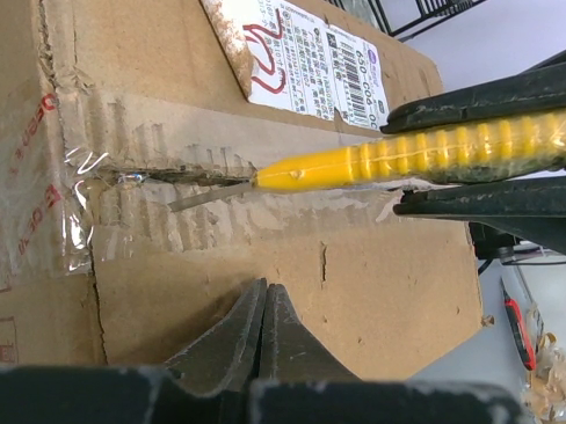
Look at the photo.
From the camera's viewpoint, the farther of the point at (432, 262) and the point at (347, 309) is the point at (432, 262).
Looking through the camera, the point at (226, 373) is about 7cm away.
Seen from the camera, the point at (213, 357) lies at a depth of 8cm.
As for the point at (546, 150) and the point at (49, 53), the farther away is the point at (49, 53).
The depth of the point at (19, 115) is 12cm.
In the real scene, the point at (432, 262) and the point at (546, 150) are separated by 17cm, point to point.
